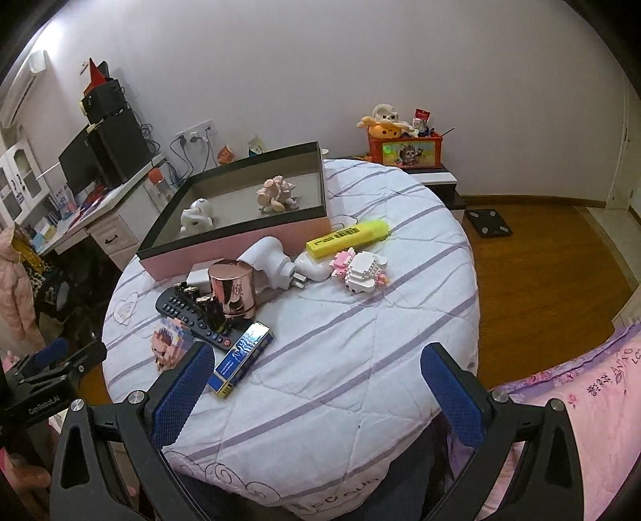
Query: Is it the case that point 464,127 is closer to the camera than point 252,299?
(a) Yes (b) No
Result: (b) No
Query: distance camera point 283,175
(a) 44.1 cm (b) 95.9 cm
Result: (a) 44.1 cm
Query: please estimate depth for point 240,475
(a) 43.3 cm (b) 24.8 cm (c) 75.7 cm (d) 14.2 cm
Result: (d) 14.2 cm
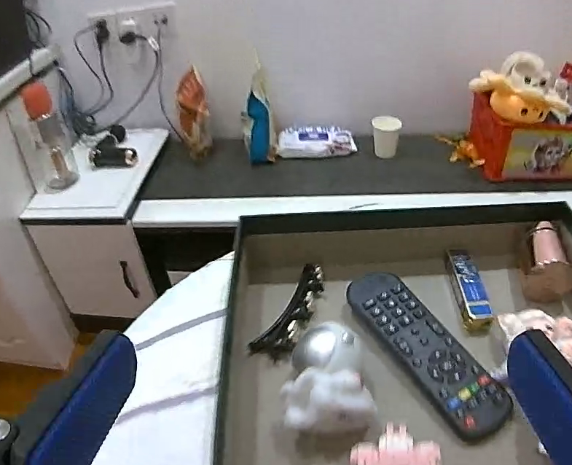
Query: Is it the case that point 358,91 is closer to the camera than point 77,214?
(a) Yes (b) No
Result: (b) No
Query: distance camera point 228,332
(a) 26.8 cm (b) 96.9 cm (c) 63.1 cm (d) 41.2 cm
Result: (a) 26.8 cm
Query: please estimate depth for point 329,28
(a) 204.8 cm (b) 51.0 cm (c) 102.2 cm
Result: (c) 102.2 cm
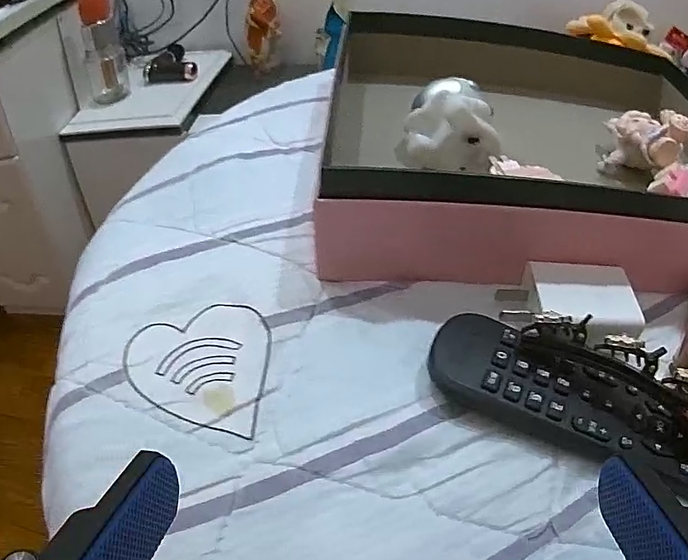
Query: Is it the case that point 37,402 is closer to the camera than point 508,66?
(a) No (b) Yes
Result: (a) No
Query: distance camera point 153,510
(a) 5.0 cm (b) 9.4 cm
Result: (b) 9.4 cm
Query: please estimate depth for point 420,54
(a) 8.6 cm (b) 17.9 cm (c) 77.2 cm (d) 37.2 cm
Result: (d) 37.2 cm
